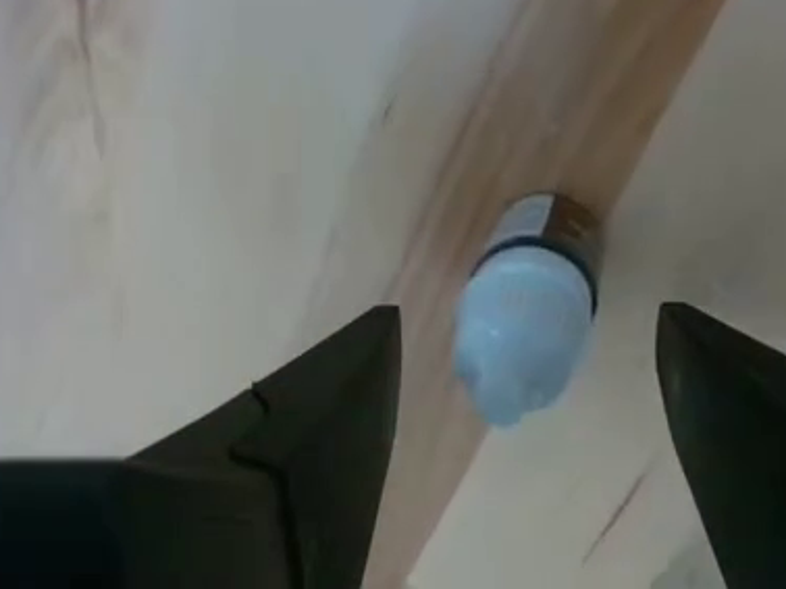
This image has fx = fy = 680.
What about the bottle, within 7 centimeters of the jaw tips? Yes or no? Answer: yes
